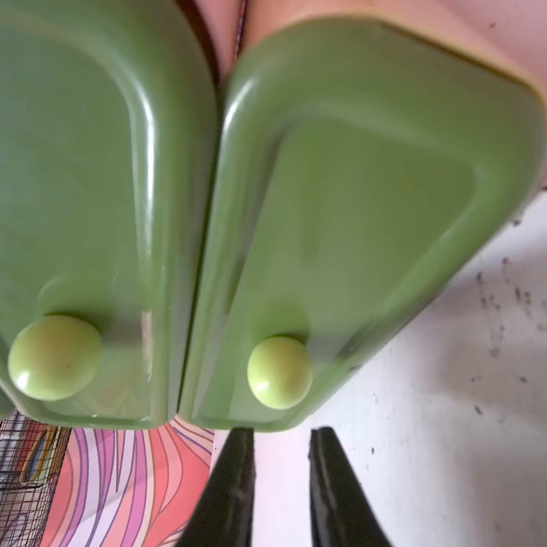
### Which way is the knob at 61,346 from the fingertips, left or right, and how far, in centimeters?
Left by 5.6 centimeters.

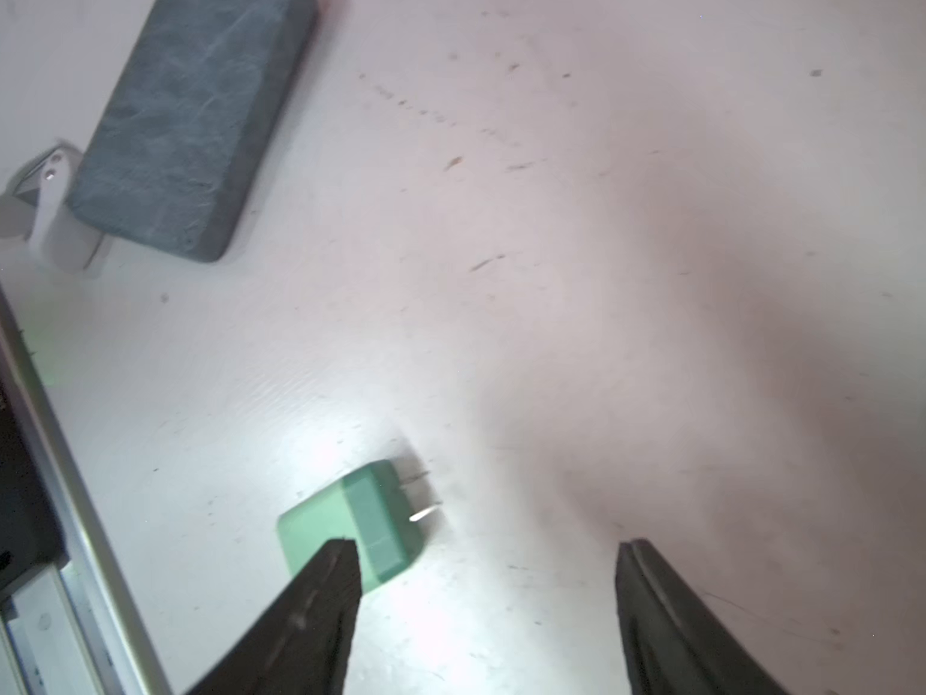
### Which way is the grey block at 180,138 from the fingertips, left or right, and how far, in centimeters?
Left by 16.0 centimeters.

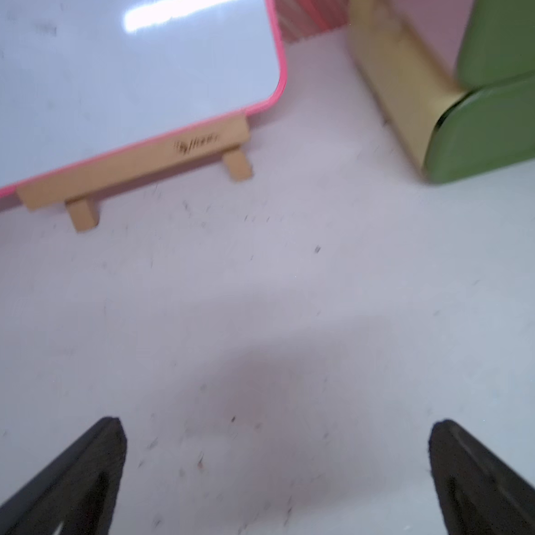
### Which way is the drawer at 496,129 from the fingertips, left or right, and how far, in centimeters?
Right by 14.9 centimeters.

